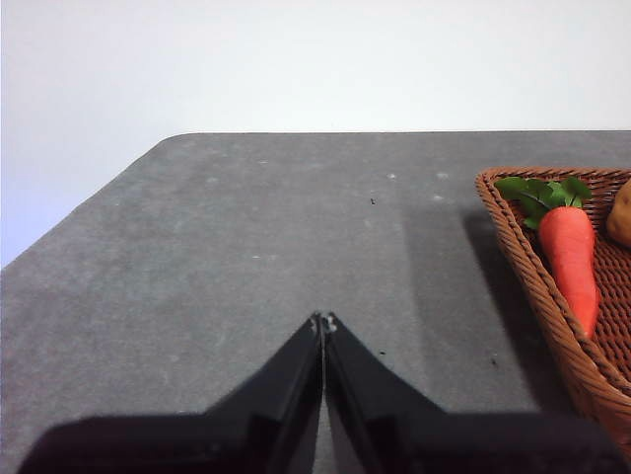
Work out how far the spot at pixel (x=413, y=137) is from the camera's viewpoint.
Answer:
Approximately 720 mm
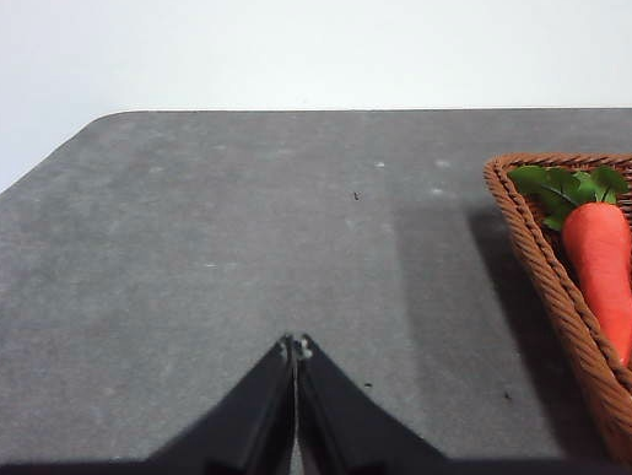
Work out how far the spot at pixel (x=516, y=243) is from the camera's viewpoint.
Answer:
Approximately 331 mm
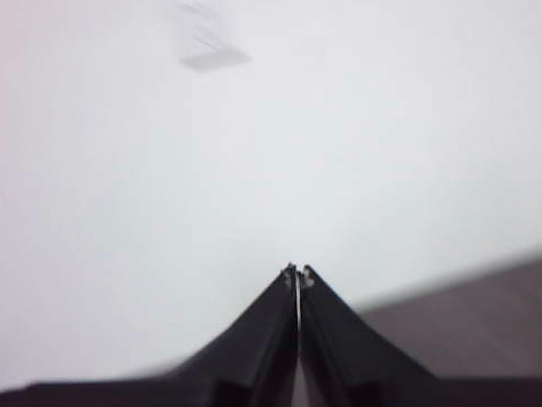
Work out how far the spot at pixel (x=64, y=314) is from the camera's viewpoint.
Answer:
Approximately 791 mm
